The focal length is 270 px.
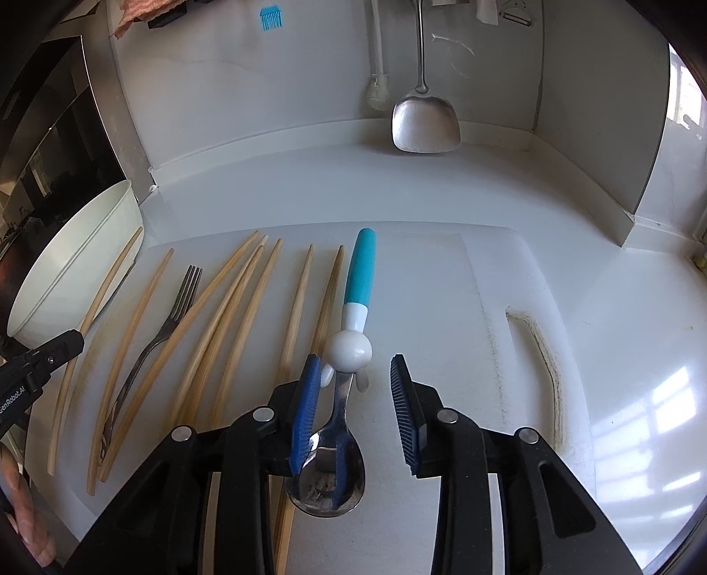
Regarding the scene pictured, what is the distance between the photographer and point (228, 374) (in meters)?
0.137

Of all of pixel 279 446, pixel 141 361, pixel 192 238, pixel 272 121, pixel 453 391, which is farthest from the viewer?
pixel 272 121

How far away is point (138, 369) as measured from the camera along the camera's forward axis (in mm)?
146

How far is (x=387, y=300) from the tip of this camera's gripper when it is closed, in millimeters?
55

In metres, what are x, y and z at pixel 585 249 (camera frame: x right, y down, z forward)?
(0.233, -0.052, 0.198)

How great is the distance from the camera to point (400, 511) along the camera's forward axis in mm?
93

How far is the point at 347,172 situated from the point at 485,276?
0.217 m

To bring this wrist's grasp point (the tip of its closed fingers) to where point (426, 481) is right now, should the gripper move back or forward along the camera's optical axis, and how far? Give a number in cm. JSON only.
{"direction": "back", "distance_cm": 2.9}

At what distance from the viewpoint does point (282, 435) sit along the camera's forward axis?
69 mm

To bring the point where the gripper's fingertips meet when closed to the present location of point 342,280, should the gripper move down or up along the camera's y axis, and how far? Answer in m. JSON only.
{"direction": "up", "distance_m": 0.050}

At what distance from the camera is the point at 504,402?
0.390 feet

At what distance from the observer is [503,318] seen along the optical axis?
150 mm

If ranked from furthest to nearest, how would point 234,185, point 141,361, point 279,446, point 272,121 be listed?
point 272,121 → point 234,185 → point 141,361 → point 279,446

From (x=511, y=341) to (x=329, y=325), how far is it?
109mm

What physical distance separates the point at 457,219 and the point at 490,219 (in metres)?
0.036

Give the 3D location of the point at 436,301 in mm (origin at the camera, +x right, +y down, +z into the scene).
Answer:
(50, 0, 163)

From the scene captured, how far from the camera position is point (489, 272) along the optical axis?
17.4cm

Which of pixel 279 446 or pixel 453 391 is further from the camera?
pixel 453 391

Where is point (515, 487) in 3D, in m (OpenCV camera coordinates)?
(0.039, 0.046, 0.046)

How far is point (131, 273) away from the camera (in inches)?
8.81

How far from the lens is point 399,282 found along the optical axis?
0.572 ft

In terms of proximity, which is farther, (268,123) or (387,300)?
(268,123)

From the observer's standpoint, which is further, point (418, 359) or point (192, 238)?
point (192, 238)

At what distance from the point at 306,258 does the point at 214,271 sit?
81 millimetres

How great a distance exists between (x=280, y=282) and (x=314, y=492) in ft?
0.453

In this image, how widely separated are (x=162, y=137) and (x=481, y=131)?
0.584 metres

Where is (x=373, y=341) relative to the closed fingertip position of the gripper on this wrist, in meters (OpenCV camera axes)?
(0.009, -0.014, 0.020)
